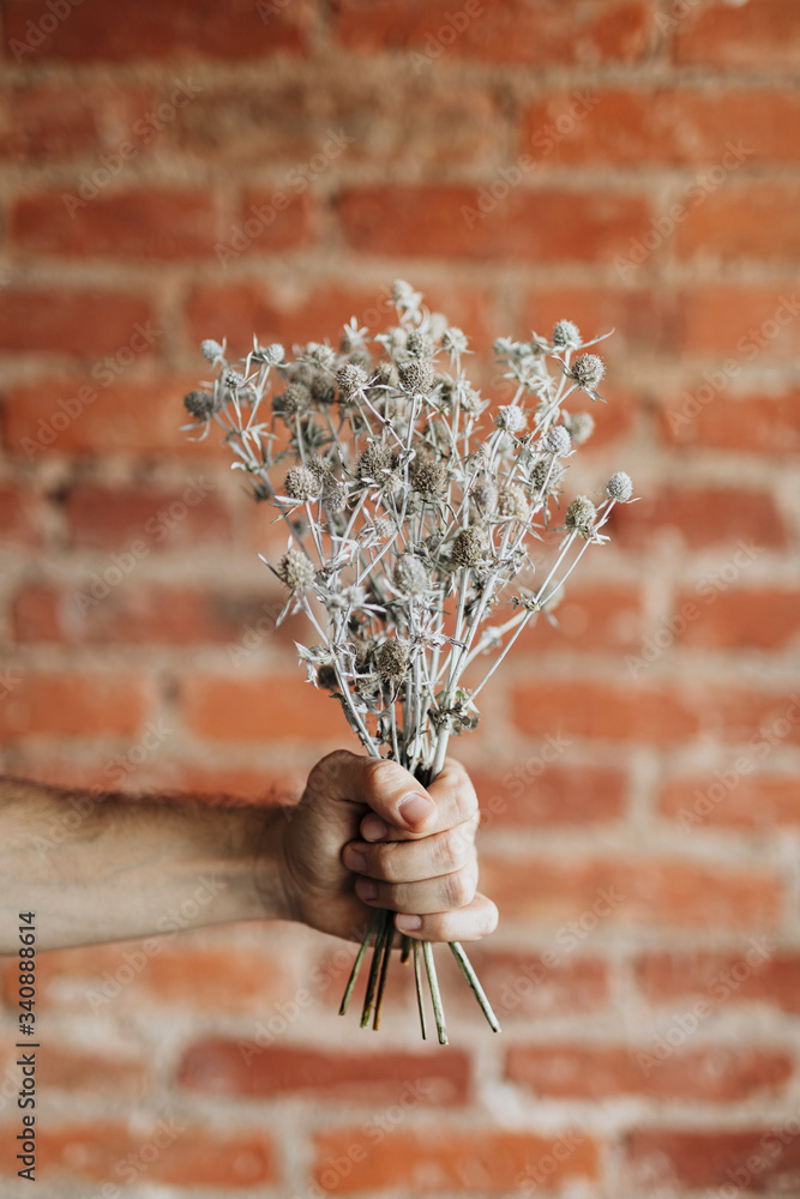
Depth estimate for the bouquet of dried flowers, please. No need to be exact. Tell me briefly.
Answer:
61 cm.
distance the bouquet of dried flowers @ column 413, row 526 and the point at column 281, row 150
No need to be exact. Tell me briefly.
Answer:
Looks like 45 cm.
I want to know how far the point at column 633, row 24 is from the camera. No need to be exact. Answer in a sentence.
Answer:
It's roughly 89 cm from the lens.
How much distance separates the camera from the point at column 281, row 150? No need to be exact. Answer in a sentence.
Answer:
It's 91 cm away.
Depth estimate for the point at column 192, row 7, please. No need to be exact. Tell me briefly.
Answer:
90 cm.
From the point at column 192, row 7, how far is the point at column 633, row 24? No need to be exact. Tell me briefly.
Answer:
approx 34 cm
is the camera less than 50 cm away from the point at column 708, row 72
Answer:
No
